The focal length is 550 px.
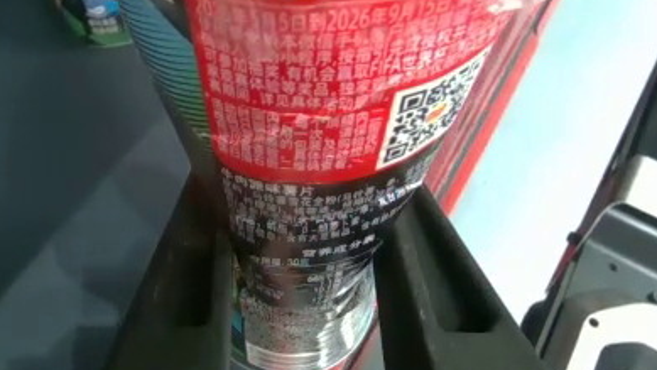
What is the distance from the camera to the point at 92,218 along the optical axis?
0.893 ft

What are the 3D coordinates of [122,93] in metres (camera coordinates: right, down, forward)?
(-0.121, -0.054, 0.314)

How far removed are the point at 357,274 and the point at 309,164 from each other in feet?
0.126

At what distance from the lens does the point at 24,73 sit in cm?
31.7

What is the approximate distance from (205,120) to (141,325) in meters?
0.031

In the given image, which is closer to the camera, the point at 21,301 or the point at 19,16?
the point at 21,301

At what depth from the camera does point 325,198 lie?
0.244ft

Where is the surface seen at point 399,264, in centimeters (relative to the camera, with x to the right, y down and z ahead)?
(1.1, 1.3, 9.1)

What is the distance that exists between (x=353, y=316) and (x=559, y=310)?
35.9 centimetres

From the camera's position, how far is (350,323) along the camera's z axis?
121mm

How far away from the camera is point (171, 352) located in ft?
0.238

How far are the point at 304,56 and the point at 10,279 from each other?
0.256 metres

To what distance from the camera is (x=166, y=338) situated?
74mm

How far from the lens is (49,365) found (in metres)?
0.233

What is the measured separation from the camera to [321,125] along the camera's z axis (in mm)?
62

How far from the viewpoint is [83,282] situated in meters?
0.254

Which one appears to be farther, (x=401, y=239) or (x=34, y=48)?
(x=34, y=48)

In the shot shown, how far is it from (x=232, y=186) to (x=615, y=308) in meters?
0.422

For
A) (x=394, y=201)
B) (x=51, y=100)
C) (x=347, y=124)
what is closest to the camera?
(x=347, y=124)

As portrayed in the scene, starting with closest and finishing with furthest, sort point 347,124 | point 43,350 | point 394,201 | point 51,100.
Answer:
point 347,124 < point 394,201 < point 43,350 < point 51,100

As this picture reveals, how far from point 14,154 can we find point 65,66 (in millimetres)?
67

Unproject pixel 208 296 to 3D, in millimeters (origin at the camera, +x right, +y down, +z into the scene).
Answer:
(-19, 17, 83)

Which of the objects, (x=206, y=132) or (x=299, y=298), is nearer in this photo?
(x=206, y=132)
